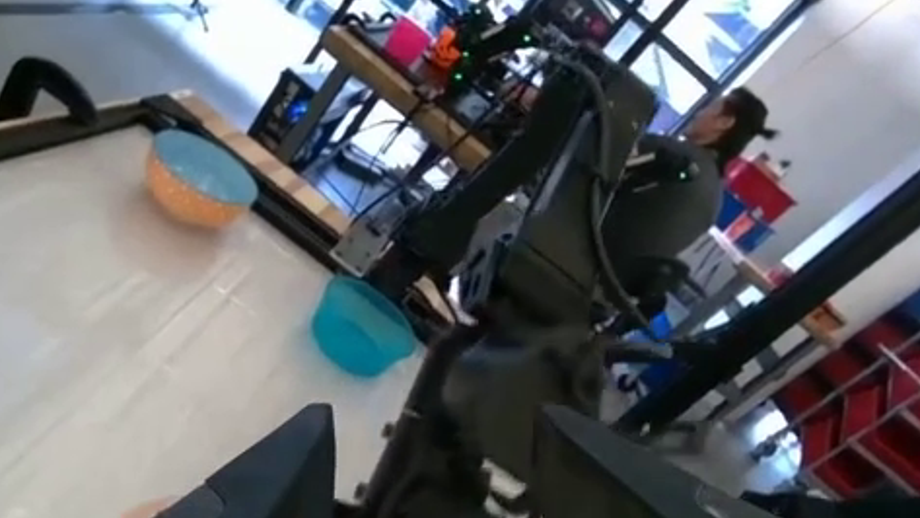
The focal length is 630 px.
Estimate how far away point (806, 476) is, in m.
4.42
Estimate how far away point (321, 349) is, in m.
0.66
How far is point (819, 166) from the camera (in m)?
4.01
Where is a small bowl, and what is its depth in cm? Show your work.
Position in the image: (203, 185)
Edges: (149, 158), (248, 207)
Size in pixels = √((248 - 149)² + (207 - 158)²) = 110 px
Actual size ≈ 10.6 cm
Distance from the camera = focal length · actual size / size in pixels = 630 · 10.6 / 110 = 60.7 cm
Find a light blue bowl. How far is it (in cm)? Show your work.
Position in the image: (362, 332)
Edges: (321, 299), (397, 360)
Size in pixels = √((397 - 321)² + (360 - 299)²) = 97 px
Actual size ≈ 10.0 cm
Distance from the camera = focal length · actual size / size in pixels = 630 · 10.0 / 97 = 64.9 cm
